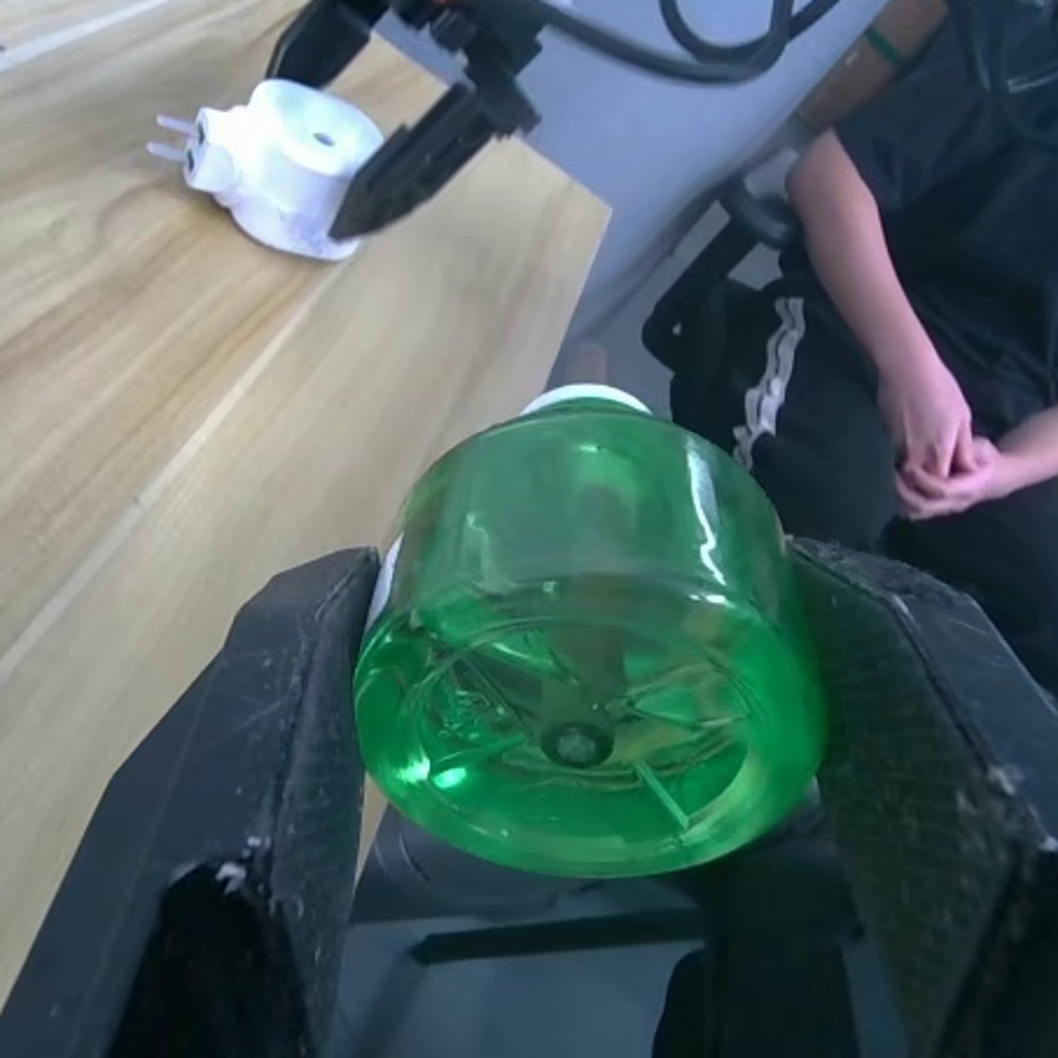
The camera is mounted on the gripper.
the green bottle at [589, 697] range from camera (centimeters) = 8.7
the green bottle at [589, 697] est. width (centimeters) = 4.2
